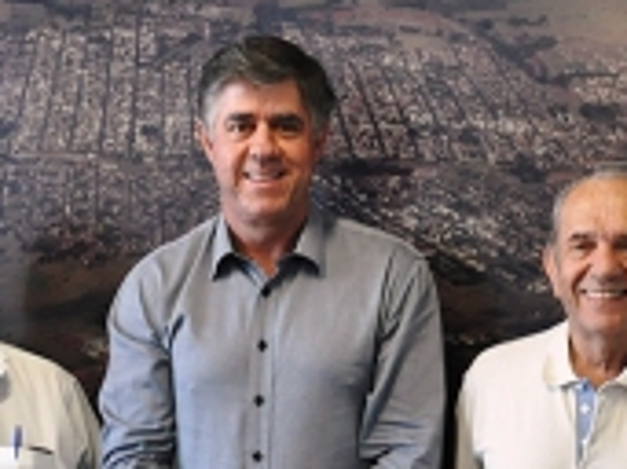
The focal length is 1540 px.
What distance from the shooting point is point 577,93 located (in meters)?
2.96

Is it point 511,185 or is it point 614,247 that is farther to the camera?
point 511,185

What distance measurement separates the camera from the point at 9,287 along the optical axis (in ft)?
10.9

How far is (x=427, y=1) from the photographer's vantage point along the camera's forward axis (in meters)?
3.04

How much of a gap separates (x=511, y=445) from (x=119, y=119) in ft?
3.92

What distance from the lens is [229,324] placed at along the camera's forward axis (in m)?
2.65

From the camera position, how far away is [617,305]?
2426 mm

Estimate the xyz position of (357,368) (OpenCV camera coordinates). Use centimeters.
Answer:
(7, 22, 260)

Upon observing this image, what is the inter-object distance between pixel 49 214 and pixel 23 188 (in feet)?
0.26

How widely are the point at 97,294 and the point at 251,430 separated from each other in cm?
78

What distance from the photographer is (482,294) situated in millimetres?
3022

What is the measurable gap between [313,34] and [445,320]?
63cm

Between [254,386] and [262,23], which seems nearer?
[254,386]

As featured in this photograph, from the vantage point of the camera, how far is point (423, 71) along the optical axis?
120 inches

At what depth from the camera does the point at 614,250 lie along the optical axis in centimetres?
245

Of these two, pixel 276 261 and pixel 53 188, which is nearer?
pixel 276 261

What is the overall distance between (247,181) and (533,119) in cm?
69

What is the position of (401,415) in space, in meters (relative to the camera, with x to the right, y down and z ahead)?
(0.15, 0.30, 2.60)

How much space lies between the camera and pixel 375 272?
263 cm

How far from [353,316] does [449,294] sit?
476 millimetres

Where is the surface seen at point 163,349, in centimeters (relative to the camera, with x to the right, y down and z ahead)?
(-26, 20, 268)
